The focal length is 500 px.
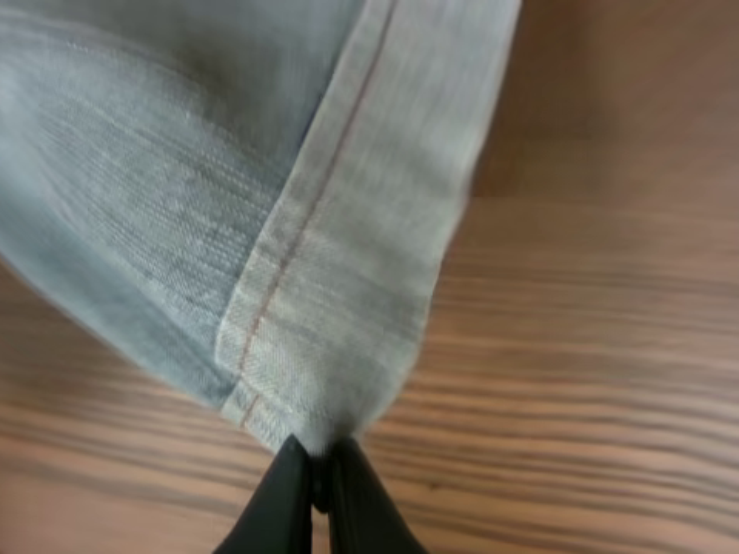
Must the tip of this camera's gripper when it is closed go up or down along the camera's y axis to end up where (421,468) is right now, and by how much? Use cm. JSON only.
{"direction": "down", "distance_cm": 4.5}

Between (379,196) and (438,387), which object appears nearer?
(379,196)

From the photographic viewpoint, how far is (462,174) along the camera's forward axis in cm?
16.5

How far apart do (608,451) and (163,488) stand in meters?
0.204

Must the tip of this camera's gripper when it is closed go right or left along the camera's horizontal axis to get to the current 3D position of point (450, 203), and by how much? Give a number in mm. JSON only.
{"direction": "right", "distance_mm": 34}

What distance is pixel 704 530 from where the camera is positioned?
0.638 ft

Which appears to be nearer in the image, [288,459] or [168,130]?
[288,459]

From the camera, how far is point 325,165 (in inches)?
6.61

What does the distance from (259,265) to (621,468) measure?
0.153 meters

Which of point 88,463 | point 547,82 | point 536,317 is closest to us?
point 547,82

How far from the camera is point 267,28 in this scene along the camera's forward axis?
0.522 ft

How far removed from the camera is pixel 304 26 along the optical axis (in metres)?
0.157

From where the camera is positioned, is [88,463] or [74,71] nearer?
[74,71]

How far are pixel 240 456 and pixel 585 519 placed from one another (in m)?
0.147

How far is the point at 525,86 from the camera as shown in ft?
0.504

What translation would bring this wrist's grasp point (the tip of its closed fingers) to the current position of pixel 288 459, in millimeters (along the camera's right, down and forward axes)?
(-5, -6, -17)

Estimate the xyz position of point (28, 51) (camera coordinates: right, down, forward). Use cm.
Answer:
(-12.5, -8.3, 17.2)

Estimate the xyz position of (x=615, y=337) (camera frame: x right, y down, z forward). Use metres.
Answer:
(0.083, 0.021, 0.176)

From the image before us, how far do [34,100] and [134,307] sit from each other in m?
0.088

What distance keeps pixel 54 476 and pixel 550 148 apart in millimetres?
290

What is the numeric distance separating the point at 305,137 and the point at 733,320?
15.0cm

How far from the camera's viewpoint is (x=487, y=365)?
188 millimetres

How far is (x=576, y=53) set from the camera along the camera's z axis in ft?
0.487

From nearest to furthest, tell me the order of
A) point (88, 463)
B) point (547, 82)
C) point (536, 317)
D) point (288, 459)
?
1. point (288, 459)
2. point (547, 82)
3. point (536, 317)
4. point (88, 463)

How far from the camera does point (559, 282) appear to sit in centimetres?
17.2

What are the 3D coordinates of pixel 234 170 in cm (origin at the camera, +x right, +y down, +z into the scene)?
(-4.8, -3.8, 17.3)

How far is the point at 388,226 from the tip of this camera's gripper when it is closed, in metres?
0.095
